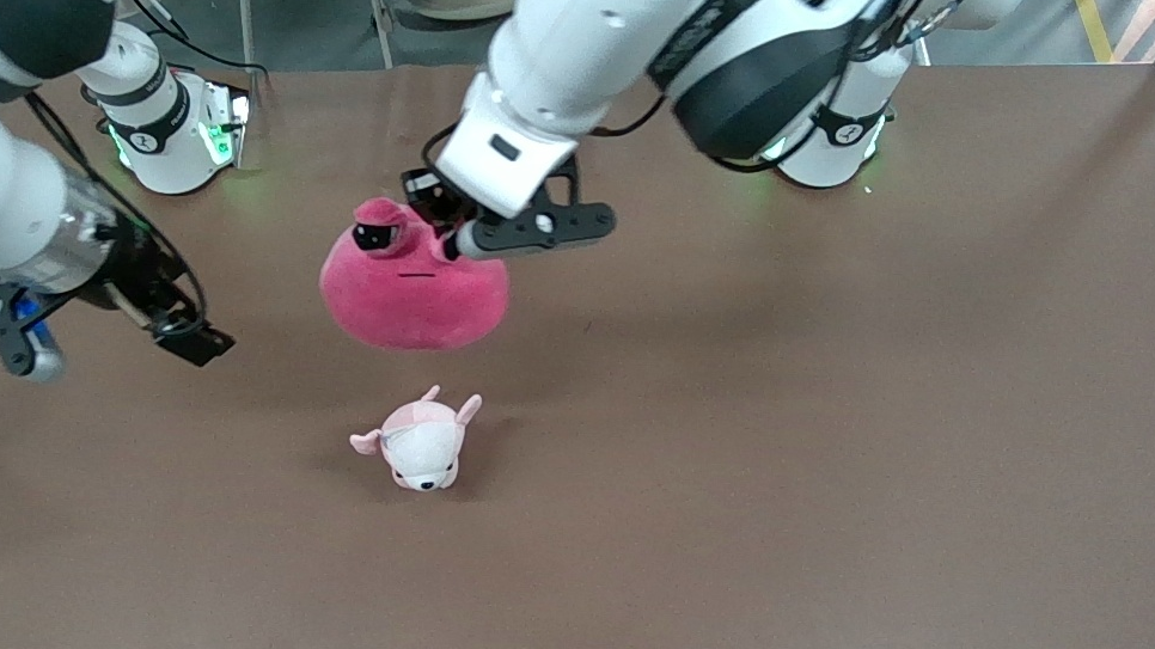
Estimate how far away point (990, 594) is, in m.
1.045
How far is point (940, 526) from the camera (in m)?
1.078
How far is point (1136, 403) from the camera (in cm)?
113.7
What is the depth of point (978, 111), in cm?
133.0
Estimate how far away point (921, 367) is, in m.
1.163
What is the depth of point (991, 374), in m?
1.160
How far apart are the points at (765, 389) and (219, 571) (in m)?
0.818
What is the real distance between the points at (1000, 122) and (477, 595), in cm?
117.1
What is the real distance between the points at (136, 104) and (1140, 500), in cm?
150.8
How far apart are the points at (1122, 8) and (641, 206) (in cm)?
232.2
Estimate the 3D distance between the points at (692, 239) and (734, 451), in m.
0.358
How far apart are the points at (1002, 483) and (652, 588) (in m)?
0.519
